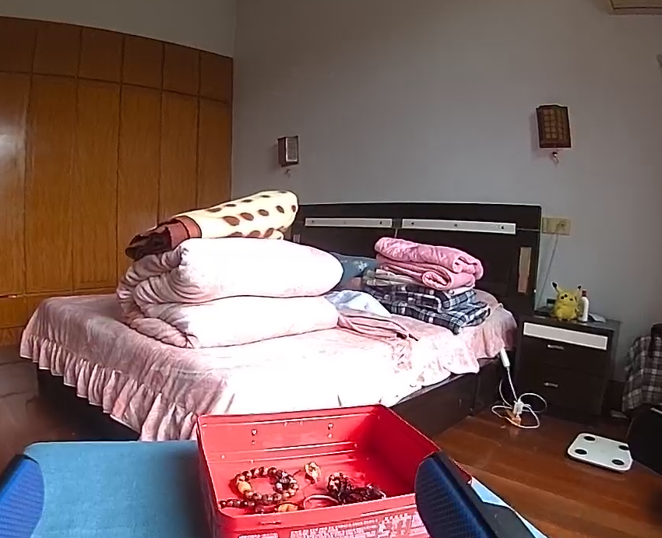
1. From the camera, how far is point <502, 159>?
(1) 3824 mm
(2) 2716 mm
(2) 2716 mm
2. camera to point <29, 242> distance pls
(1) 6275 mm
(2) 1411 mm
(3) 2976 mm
(3) 2976 mm
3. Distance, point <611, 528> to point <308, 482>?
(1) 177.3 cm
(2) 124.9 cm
(2) 124.9 cm
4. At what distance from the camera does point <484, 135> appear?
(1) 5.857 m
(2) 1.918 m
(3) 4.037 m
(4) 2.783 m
(4) 2.783 m
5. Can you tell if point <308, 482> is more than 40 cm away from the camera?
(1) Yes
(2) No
(1) Yes
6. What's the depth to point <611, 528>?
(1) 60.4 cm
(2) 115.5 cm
(2) 115.5 cm
